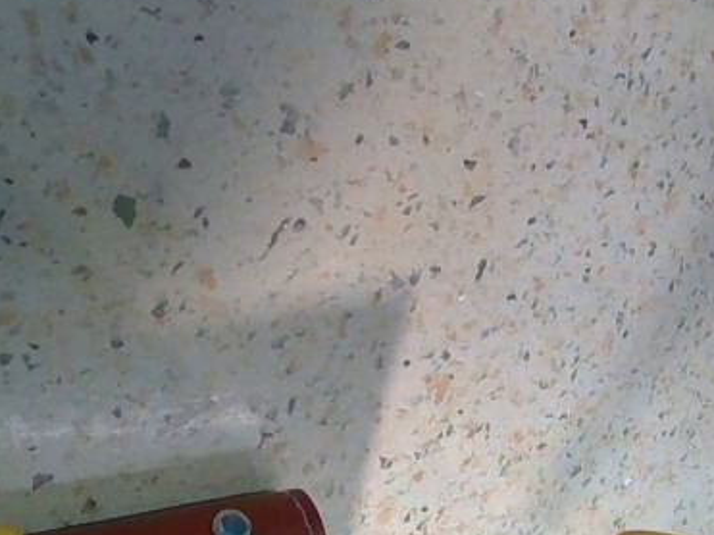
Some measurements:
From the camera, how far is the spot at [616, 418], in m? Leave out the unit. 0.199
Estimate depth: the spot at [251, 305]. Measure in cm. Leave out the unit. 11.5
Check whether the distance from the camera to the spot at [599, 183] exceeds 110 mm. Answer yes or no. Yes.
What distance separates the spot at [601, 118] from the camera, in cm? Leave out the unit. 15.4
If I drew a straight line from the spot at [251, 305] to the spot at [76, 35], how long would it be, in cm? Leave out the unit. 4.6
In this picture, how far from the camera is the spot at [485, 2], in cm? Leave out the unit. 12.6
